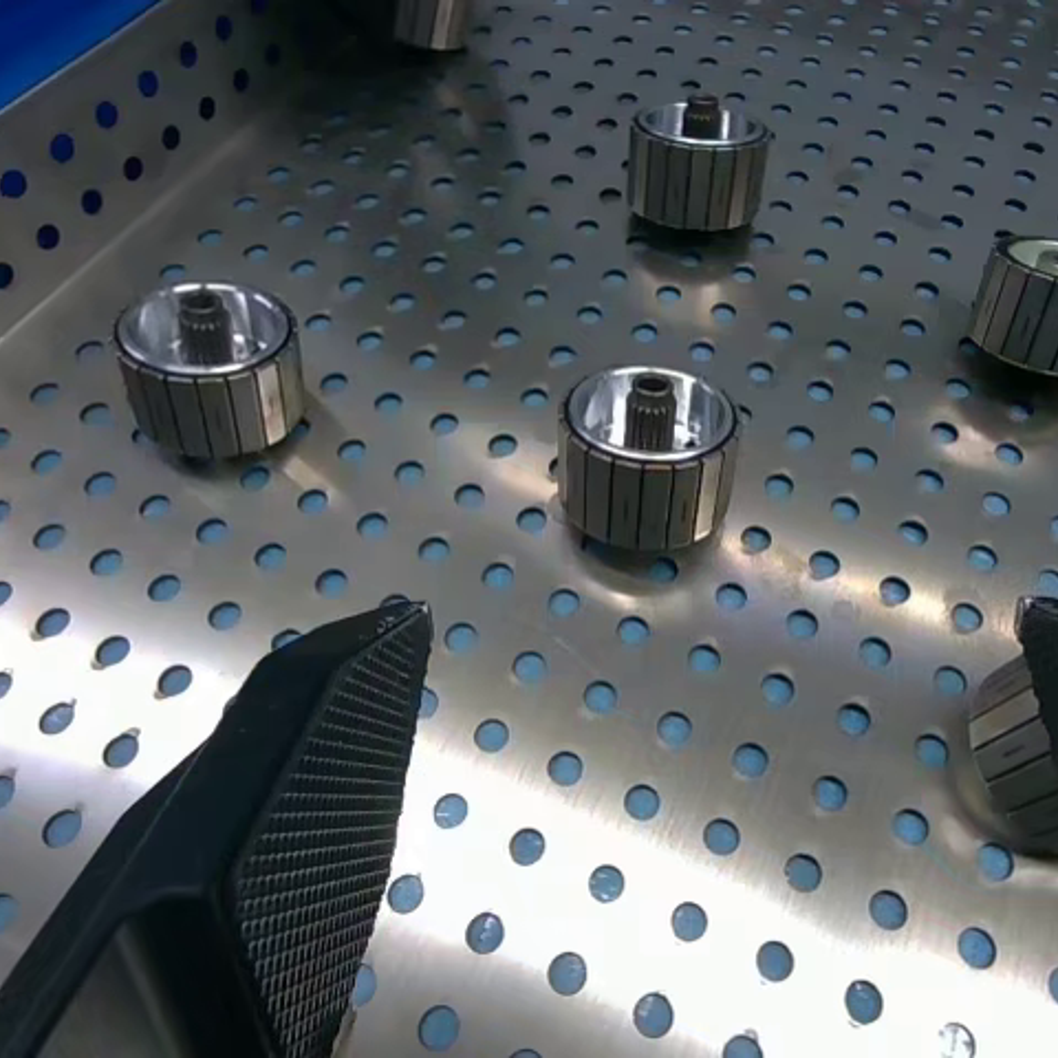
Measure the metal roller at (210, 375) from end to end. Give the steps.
True size ≈ 4.0 cm
Edges: (199, 283), (221, 456)
Size in the image = √((221 - 199)² + (456 - 283)²) = 174 px
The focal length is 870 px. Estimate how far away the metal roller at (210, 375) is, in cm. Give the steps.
Distance = focal length × true size / size in the image = 870 × 4.0 / 174 = 20.0 cm
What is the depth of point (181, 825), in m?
0.060
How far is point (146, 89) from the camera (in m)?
0.251
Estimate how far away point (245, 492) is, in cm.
20.9
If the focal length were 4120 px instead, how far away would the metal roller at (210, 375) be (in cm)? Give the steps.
Distance = focal length × true size / size in the image = 4120 × 4.0 / 174 = 94.7 cm
